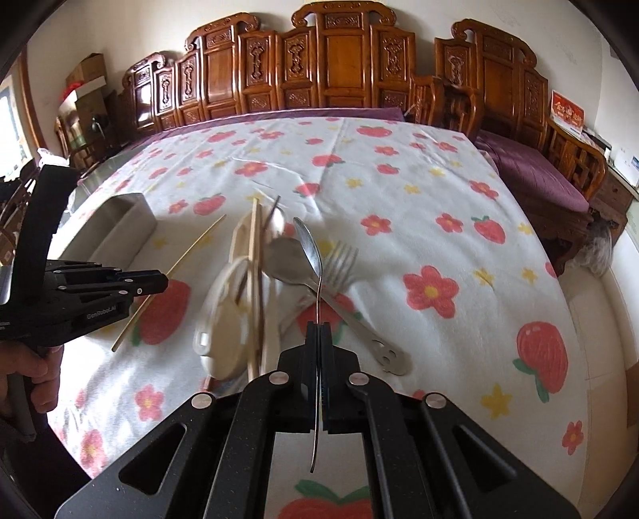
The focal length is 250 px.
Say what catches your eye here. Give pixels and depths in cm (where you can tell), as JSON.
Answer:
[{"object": "metal spoon", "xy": [310, 243]}, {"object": "carved wooden bench", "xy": [328, 67], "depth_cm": 91.9}, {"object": "holder", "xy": [119, 223], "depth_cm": 23.0}]

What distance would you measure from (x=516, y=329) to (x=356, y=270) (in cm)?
17.0

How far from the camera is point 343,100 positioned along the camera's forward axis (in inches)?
39.97

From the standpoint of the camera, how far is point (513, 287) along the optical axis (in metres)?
0.199

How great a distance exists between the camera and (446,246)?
241mm

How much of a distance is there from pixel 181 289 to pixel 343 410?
0.716 ft

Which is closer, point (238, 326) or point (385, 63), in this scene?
point (238, 326)

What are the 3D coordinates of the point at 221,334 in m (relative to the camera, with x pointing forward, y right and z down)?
(0.168, -0.071, 0.048)

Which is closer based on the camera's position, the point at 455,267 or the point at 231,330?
the point at 231,330

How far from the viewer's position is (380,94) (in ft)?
3.127

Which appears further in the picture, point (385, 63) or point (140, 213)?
point (385, 63)

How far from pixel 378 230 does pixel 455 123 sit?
0.769 metres

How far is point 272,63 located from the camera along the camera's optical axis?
0.940 m

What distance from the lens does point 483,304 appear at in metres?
0.192

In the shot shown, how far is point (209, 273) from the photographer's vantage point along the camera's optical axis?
237 millimetres

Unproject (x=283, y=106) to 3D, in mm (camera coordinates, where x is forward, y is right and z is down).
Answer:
(1092, -183, -863)

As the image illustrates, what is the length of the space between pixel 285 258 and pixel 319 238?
51 mm

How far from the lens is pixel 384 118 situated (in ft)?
2.836
